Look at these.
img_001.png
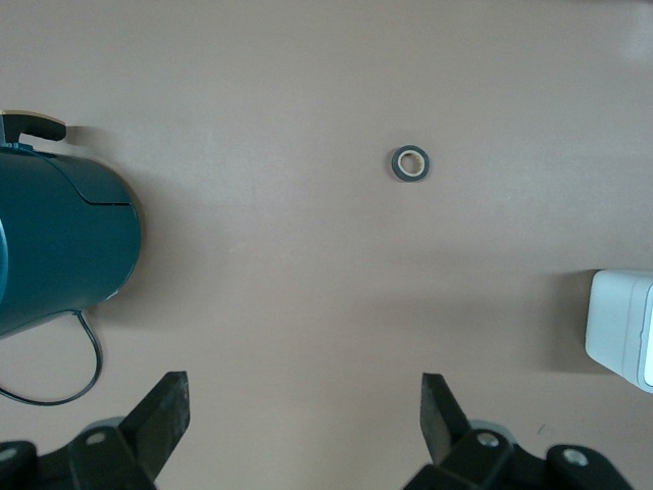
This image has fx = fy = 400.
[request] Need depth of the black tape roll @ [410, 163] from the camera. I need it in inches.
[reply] approx. 23.4 inches
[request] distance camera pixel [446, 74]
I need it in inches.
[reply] approx. 22.9 inches
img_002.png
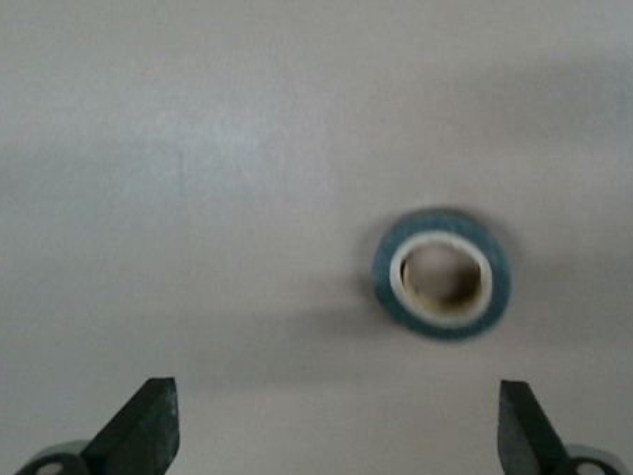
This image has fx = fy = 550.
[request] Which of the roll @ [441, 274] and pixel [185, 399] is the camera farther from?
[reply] pixel [185, 399]
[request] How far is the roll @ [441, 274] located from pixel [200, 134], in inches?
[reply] approx. 4.5 inches
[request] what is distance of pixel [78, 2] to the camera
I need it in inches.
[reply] approx. 9.1 inches
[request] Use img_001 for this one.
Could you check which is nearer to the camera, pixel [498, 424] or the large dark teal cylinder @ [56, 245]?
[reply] the large dark teal cylinder @ [56, 245]
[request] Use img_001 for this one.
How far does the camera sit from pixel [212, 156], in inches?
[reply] approx. 23.4 inches
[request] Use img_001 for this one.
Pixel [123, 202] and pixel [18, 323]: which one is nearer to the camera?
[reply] pixel [18, 323]
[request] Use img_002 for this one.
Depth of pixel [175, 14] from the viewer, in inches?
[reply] approx. 8.8 inches
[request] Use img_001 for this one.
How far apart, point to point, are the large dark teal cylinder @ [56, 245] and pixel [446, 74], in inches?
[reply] approx. 21.8 inches
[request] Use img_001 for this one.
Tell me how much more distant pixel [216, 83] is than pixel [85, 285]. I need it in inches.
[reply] approx. 3.9 inches
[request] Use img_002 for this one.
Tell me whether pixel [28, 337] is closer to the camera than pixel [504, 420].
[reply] no
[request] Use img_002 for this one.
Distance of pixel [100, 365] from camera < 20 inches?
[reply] yes
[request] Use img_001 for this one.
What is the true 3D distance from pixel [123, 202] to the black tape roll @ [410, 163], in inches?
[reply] approx. 16.7 inches
